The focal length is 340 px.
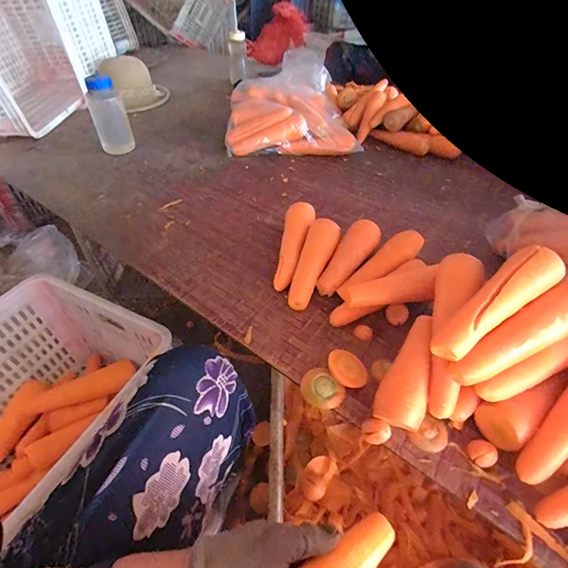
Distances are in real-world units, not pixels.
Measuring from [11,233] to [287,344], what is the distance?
3.795 feet

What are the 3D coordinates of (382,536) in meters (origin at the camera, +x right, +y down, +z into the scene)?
(0.094, 0.241, 0.328)

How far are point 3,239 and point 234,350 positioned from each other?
2.943 feet

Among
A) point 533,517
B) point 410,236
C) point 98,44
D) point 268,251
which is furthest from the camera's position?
point 98,44

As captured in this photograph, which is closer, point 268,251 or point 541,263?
point 541,263

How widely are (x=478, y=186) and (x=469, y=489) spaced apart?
26.97 inches

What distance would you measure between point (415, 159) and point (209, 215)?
57.5 cm

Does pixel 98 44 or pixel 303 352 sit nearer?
pixel 303 352

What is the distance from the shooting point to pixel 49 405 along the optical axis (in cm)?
69.3

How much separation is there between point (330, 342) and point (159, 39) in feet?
6.46

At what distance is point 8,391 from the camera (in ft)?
2.33

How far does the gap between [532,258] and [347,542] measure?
1.168ft

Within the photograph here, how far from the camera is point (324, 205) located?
0.74 metres

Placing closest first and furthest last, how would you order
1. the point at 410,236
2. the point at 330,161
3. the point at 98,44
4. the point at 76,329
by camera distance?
the point at 410,236
the point at 76,329
the point at 330,161
the point at 98,44

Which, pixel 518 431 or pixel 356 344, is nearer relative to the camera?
pixel 518 431

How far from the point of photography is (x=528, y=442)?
1.228 feet

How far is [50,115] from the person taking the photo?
40.08 inches

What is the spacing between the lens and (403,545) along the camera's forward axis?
1.540 feet

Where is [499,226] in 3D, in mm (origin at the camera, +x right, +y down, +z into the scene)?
(390, -104, 623)

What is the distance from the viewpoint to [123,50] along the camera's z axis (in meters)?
1.49

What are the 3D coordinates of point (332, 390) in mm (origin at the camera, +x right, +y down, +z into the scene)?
(62, 137, 442)

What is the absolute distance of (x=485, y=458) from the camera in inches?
15.35

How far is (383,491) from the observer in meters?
0.51
